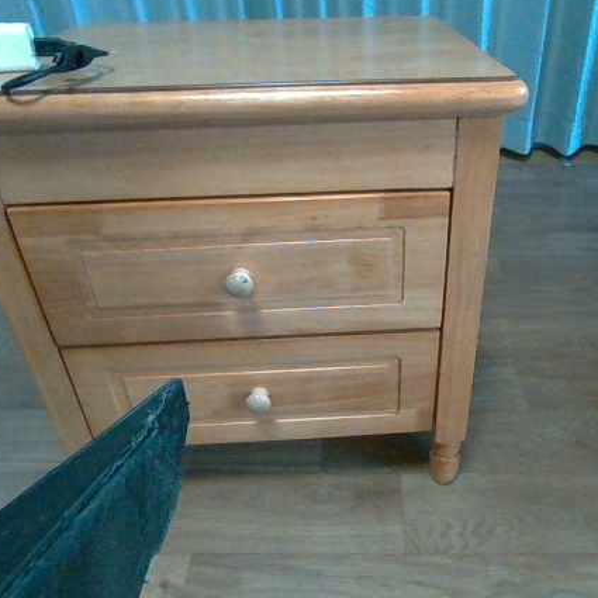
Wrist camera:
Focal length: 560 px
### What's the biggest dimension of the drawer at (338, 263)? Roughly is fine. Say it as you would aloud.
Fifteen inches

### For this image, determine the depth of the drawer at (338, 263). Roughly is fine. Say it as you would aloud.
Twenty inches

